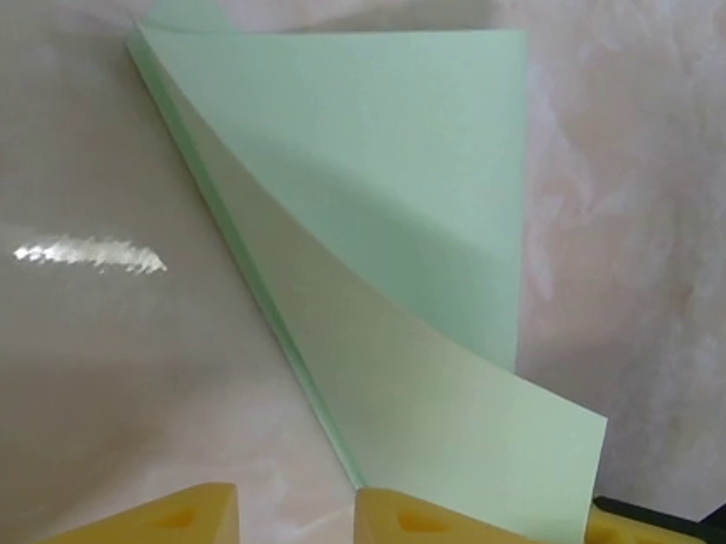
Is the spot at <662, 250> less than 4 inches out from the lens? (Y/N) N
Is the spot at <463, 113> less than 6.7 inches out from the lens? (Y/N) Y
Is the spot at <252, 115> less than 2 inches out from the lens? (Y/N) N
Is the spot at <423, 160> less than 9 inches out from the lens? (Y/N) Y
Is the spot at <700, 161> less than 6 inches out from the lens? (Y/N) N
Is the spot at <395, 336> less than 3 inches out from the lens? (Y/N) N
